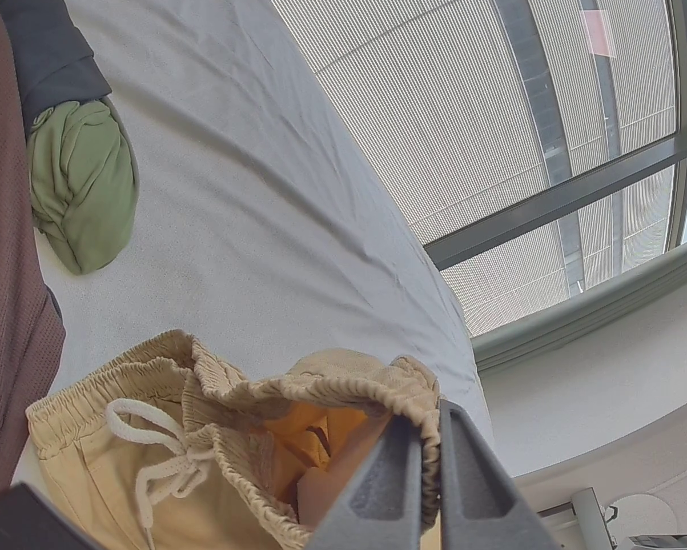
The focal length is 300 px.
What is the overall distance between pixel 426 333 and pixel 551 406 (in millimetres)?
1451

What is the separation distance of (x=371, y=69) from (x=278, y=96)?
592mm

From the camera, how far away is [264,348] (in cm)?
33.1

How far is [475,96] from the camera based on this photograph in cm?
98.0

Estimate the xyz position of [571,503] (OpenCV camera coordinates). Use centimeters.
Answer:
(144.1, 166.9, 135.5)

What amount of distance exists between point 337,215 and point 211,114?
32.0 cm

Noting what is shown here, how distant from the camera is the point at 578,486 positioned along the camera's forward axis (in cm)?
145.3

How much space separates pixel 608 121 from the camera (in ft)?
3.006

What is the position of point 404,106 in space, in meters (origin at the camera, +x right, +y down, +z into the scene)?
(0.215, -0.673, 1.054)

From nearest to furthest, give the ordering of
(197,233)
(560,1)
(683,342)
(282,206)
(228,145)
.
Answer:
(197,233) < (228,145) < (282,206) < (560,1) < (683,342)

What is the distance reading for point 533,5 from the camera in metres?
0.687

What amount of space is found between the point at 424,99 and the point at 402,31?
0.279 m

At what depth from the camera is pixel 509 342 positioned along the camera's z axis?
5.459 ft

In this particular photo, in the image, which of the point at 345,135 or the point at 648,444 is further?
the point at 648,444

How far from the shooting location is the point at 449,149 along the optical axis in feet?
3.792

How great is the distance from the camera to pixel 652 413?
1048 millimetres

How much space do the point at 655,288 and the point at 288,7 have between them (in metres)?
2.586

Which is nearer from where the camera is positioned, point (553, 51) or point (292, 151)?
point (292, 151)

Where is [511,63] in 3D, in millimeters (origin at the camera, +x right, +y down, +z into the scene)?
(621, -845, 863)

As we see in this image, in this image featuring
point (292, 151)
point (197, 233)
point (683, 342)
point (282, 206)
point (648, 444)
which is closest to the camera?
point (197, 233)

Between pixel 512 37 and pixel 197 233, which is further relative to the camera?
pixel 512 37

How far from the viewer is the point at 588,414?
1.335 metres

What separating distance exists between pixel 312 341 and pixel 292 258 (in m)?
0.120
